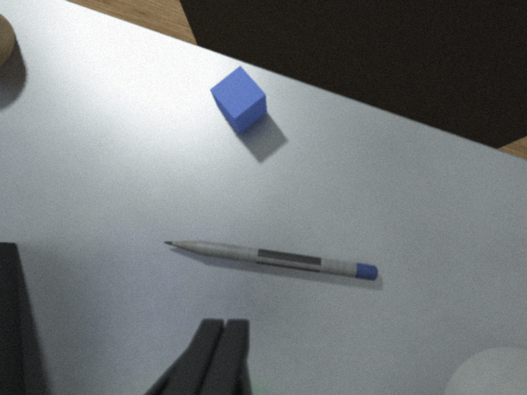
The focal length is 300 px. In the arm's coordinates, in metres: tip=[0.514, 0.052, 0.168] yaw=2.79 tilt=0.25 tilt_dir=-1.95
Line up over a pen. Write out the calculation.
Pen: at (279, 258)
Going straight down, the gripper lands at: (251, 290)
Error right in the image ≈ 0.017 m
Error up in the image ≈ 0.019 m
Image right, in the arm's axes = (cos(yaw), sin(yaw)) = (cos(2.79), sin(2.79)) = (-0.939, 0.344)
Image up, in the arm's axes = (-sin(yaw), cos(yaw)) = (-0.344, -0.939)
Move = error right × image right + error up × image up = 0.017 × (-0.939, 0.344) + 0.019 × (-0.344, -0.939) = (-0.022, -0.012) m
Goal = tip + move = (0.514, 0.052) + (-0.022, -0.012) = (0.492, 0.040) m
Distance to move = √((-0.022)² + (-0.012)²) = 0.025 m
Lined up to begin with (within 0.02 m)? 0.025 ≥ 0.02, so no
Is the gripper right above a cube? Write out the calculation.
Cube: at (240, 98)
Going straight down, the gripper lands at: (251, 290)
Error right in the image ≈ -0.007 m
Error up in the image ≈ 0.108 m
Image right, in the arm's axes = (cos(yaw), sin(yaw)) = (cos(2.79), sin(2.79)) = (-0.939, 0.344)
Image up, in the arm's axes = (-sin(yaw), cos(yaw)) = (-0.344, -0.939)
Move = error right × image right + error up × image up = -0.007 × (-0.939, 0.344) + 0.108 × (-0.344, -0.939) = (-0.031, -0.104) m
Goal = tip + move = (0.514, 0.052) + (-0.031, -0.104) = (0.483, -0.052) m
Distance to move = √((-0.031)² + (-0.104)²) = 0.109 m
Lined up (within 0.02 m)? 0.109 ≥ 0.02, so no
